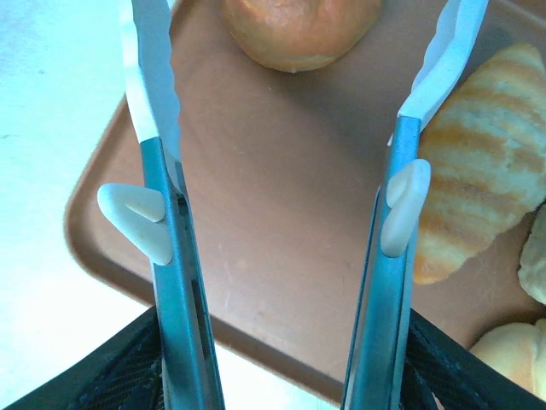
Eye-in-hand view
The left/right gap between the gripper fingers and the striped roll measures 9.6 cm to the right.
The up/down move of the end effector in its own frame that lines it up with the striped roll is 2.0 cm up.
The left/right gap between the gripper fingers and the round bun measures 1.0 cm to the right.
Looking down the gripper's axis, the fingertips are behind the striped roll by 8.4 cm.
